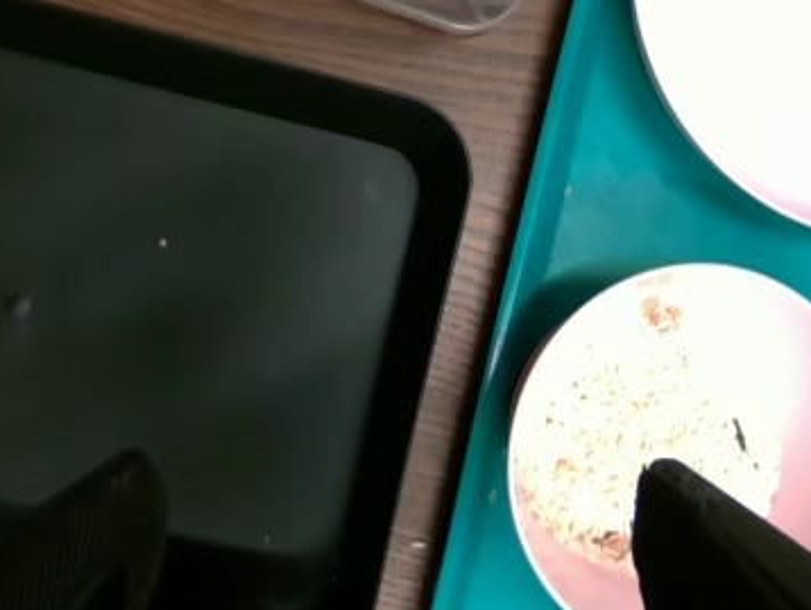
Operator: Suppose a fan blew on the black tray at (16, 227) from the side that faces away from the centre of the picture. Which way would it get pushed, left or right?
Robot: Right.
Operator: If this photo were cut into a left photo and a right photo, which one, left or right, would the black tray at (16, 227) mostly fit into?
Robot: Left.
